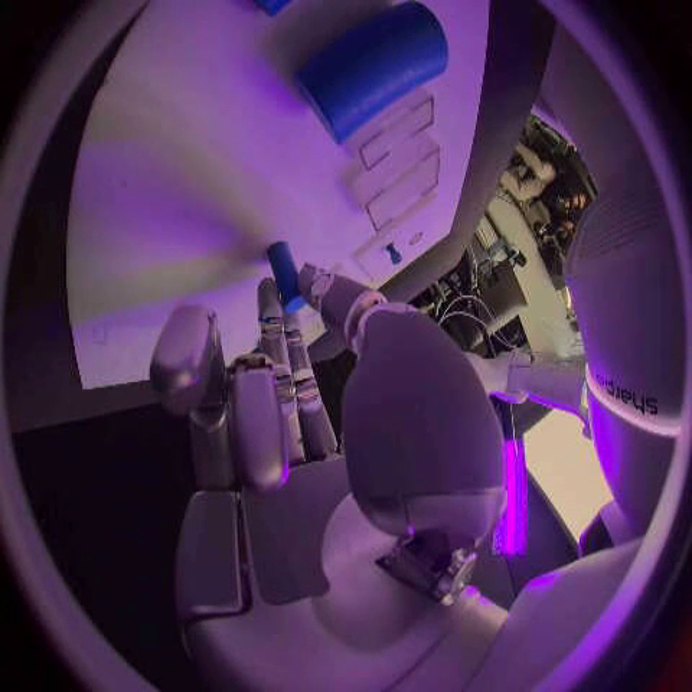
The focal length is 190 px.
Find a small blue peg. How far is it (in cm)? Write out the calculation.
Pixel: (283, 273)
Endpoints: (275, 242), (296, 309)
Apparent size = sqrt((296 - 275)**2 + (309 - 242)**2) = 70 px
Actual size ~ 4.3 cm
Distance = focal length * actual size / apparent size = 190 * 4.3 / 70 = 11.7 cm
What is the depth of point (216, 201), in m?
0.081
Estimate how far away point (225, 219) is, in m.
0.093
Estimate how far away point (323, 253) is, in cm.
17.8
